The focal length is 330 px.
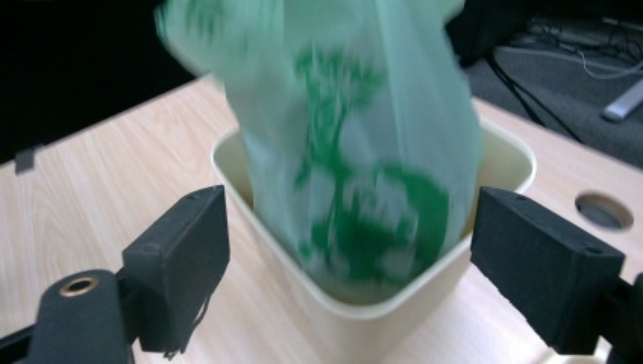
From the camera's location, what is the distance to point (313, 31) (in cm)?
11.5

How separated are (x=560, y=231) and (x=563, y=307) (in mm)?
16

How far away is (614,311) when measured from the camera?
61mm

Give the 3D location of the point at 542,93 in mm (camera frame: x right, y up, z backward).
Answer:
(1025, 409, -1515)

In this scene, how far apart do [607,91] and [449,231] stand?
186.7 centimetres

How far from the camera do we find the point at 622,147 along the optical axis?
1255 millimetres

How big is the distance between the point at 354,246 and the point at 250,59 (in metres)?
0.088

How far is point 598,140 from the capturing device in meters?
1.287

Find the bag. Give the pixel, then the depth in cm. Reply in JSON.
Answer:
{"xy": [357, 152], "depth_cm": 12.9}

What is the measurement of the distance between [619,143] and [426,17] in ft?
5.266

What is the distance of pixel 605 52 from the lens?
67.00 inches

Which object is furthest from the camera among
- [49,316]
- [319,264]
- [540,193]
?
[540,193]

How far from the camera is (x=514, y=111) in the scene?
144.2cm

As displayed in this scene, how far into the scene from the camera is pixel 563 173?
0.371 m

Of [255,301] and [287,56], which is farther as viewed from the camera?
[255,301]

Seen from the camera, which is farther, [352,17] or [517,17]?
[517,17]

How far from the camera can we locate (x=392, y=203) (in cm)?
14.0

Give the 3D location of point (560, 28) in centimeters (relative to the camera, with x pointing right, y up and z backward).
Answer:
(138.8, 88.9, -189.4)
